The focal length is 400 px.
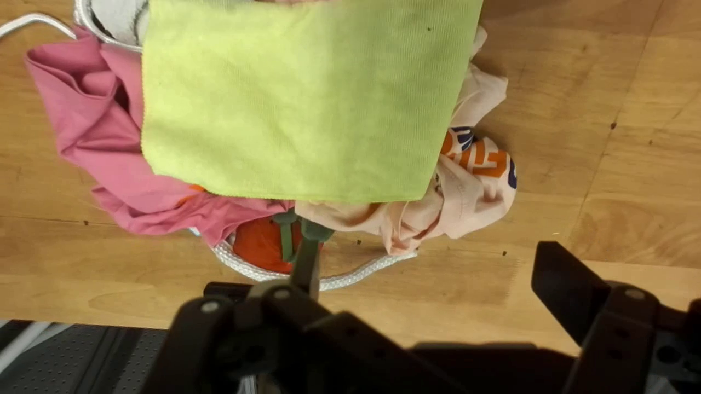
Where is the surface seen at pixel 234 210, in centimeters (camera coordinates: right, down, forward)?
(-10.6, 1.0, 36.2)

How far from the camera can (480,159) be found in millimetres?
352

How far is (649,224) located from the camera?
428 millimetres

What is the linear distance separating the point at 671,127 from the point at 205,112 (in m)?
0.42

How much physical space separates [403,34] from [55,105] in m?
0.27

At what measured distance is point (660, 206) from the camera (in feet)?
1.37

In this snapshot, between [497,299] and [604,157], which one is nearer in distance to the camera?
[604,157]

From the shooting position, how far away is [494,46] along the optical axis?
1.131 feet

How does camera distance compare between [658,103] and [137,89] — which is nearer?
[137,89]

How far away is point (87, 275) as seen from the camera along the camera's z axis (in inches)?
18.69

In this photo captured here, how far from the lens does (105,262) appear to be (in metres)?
0.47

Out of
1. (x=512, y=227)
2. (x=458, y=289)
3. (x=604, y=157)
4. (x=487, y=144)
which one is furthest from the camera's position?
(x=458, y=289)

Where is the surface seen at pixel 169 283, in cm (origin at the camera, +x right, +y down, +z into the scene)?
(-21.7, 10.0, 47.8)

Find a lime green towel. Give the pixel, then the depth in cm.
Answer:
[302,103], 30.2 cm

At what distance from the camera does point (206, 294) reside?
0.48m

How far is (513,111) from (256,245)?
0.881ft

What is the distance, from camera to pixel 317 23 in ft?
0.96

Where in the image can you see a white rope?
[361, 273]
